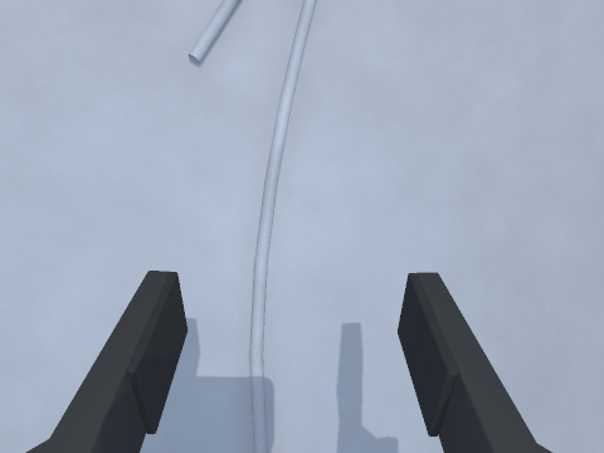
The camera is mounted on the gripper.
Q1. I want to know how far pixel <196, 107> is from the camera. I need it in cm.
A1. 17.4 cm

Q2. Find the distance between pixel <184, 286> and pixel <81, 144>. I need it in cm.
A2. 7.4 cm

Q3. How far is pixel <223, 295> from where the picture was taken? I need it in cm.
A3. 17.1 cm

